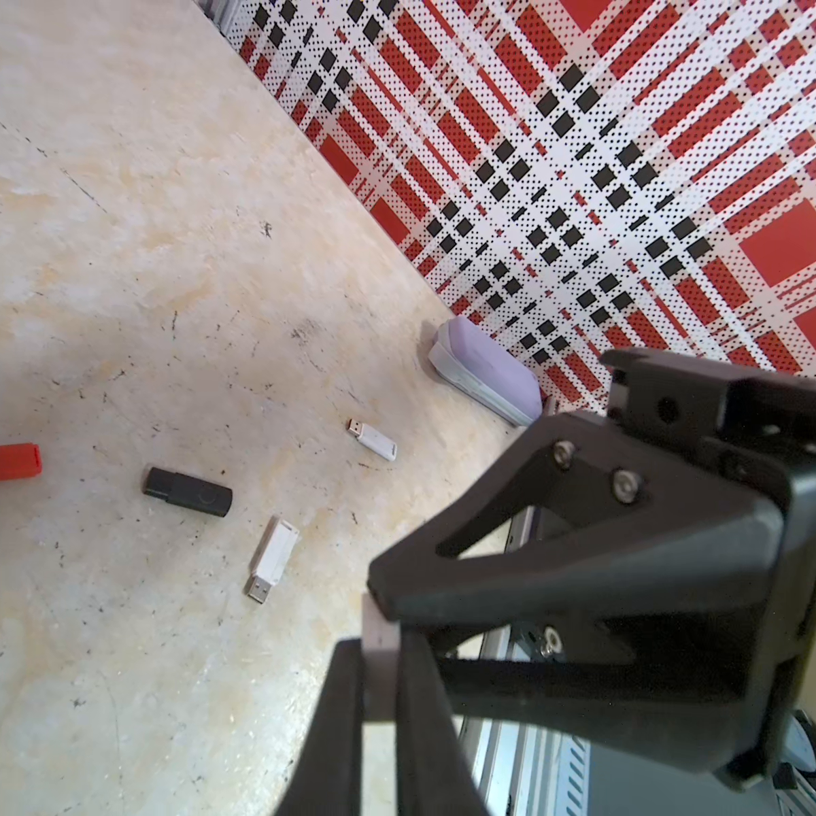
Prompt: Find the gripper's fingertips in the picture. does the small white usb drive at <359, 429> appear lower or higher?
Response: Higher.

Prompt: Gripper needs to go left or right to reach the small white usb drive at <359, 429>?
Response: Left.

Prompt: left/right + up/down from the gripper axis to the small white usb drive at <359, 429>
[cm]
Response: Left: 1.7 cm, down: 12.3 cm.

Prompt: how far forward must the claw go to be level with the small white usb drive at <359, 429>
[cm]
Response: Approximately 30.5 cm.

